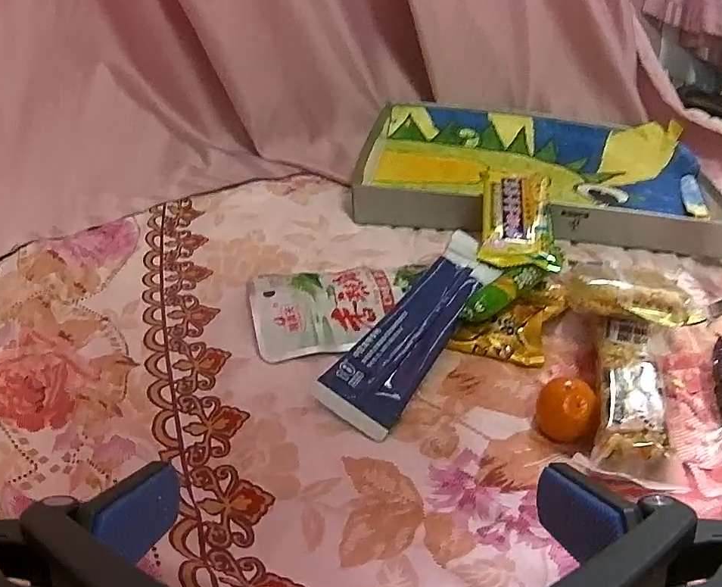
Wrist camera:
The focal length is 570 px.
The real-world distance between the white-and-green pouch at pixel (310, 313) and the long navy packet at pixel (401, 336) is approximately 58 mm.
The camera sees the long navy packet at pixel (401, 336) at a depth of 317 mm.
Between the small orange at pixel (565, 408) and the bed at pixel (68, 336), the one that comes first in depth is the small orange.
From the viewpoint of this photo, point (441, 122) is 649 mm away.
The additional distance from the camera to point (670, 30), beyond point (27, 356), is 515 mm.
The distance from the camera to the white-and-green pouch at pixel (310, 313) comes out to 337 mm.
